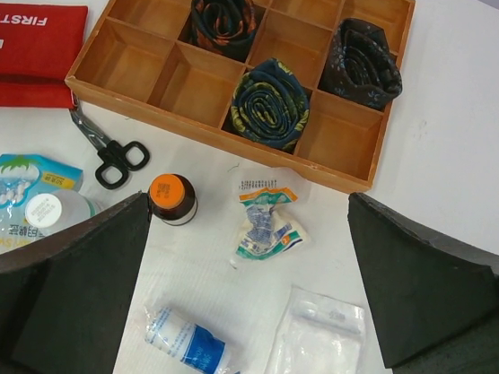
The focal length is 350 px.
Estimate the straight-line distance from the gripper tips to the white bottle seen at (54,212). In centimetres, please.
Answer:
20.8
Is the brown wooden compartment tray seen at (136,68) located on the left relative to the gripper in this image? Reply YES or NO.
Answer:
YES
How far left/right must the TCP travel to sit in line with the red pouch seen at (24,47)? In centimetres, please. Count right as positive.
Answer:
-25.6
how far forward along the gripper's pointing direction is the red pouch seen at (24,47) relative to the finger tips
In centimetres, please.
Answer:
26.7
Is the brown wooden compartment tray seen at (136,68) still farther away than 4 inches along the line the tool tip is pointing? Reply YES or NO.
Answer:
YES
